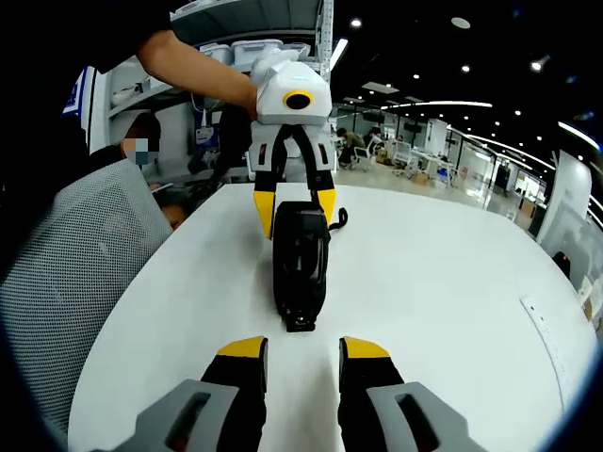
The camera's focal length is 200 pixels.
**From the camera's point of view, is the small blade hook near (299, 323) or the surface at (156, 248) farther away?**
surface at (156, 248)

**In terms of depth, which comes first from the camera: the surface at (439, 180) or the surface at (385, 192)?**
surface at (385, 192)

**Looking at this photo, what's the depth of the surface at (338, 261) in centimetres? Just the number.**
24.5

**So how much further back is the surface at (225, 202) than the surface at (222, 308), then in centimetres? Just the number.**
22.3

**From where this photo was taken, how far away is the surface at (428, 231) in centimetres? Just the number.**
33.4

